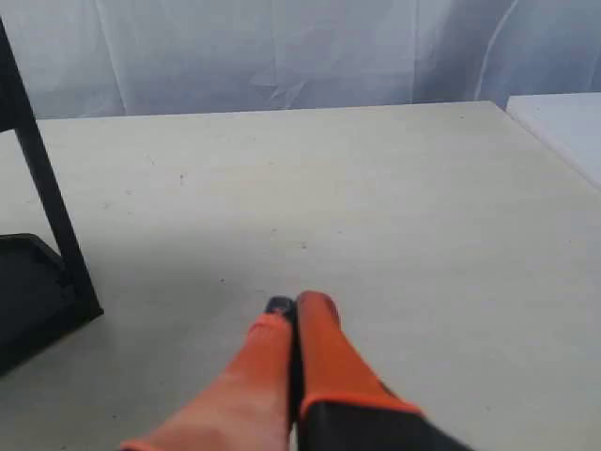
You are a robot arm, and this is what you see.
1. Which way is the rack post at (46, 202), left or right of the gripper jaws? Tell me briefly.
Left!
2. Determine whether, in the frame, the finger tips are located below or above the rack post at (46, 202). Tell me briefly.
The finger tips appear below the rack post at (46, 202) in the frame.
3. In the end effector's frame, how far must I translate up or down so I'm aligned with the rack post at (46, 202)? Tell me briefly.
It's 23 mm down in the gripper's frame.
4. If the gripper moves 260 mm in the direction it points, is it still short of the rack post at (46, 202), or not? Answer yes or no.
no
